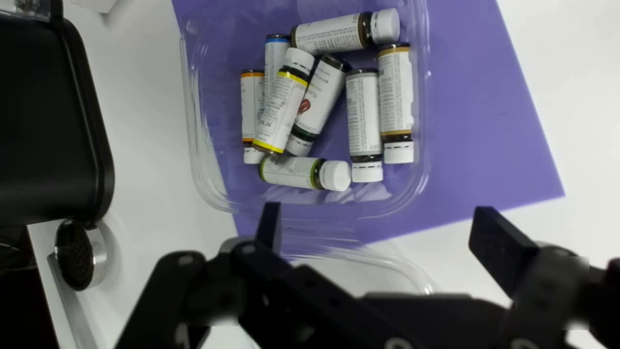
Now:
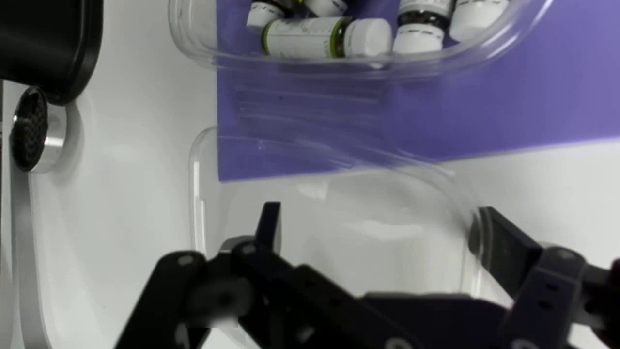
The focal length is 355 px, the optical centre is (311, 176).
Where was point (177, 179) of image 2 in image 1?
hidden
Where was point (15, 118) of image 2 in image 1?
[56, 249]
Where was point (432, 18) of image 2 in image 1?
[372, 157]
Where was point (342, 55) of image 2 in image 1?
[320, 187]
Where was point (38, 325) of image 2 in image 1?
out of view
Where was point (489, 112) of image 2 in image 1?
[423, 202]
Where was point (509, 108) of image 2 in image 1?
[434, 199]
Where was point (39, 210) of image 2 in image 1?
[92, 312]
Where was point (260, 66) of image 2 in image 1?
[259, 182]
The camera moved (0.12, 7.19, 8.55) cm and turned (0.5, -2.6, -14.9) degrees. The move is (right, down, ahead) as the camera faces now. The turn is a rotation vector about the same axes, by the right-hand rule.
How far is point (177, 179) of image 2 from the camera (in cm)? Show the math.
Match in image 1: hidden, so can't triangulate
Estimated depth ≈ 28.6 cm
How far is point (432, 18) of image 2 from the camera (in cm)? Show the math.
Match in image 1: (372, 157)
Lens distortion: small
Without the rotation = (372, 157) rotated by (-0.5, 2.6, 14.9) degrees = (391, 178)
Shift in y = 178 − 18 = 160 px
Pixels from centre = 178 − 176 = 2 px
Depth = (focal length × move down − pixels from centre × move ahead) / shift = (355 × 7.19 − 2 × 8.55) / 160 = (2552.45 − 17.1) / 160 = 2535.35 / 160 = 15.8 cm
